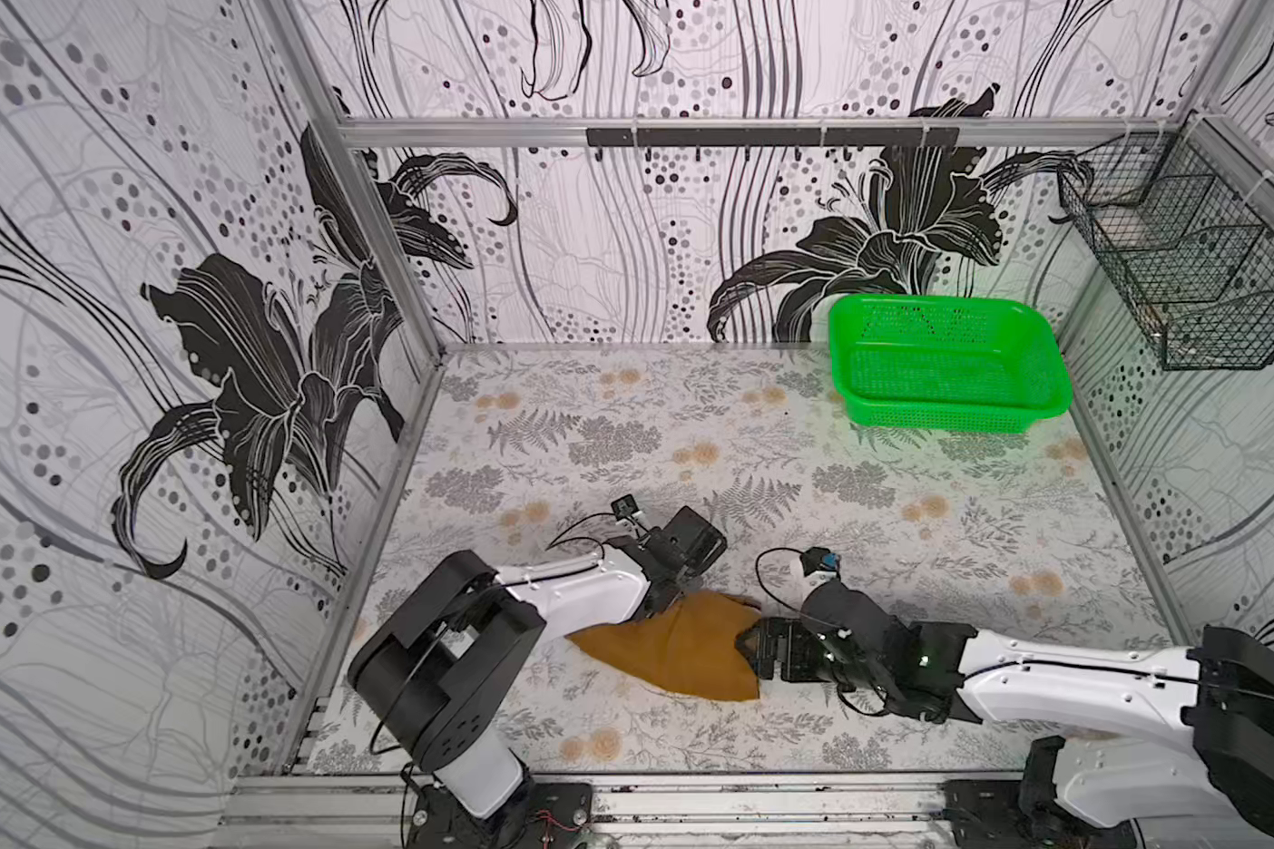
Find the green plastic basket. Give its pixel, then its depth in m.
(931, 362), 1.214 m
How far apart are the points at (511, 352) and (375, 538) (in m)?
0.395
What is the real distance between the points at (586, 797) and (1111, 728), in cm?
56.2
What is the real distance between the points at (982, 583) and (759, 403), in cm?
45.3
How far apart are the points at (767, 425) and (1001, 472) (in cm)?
38.2
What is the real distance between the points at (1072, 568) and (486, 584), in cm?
82.2
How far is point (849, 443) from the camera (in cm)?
109.5
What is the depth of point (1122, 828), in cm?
60.8
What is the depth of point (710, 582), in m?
0.946
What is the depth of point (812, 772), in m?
0.794
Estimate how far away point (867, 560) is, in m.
0.963
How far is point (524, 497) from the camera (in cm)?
103.6
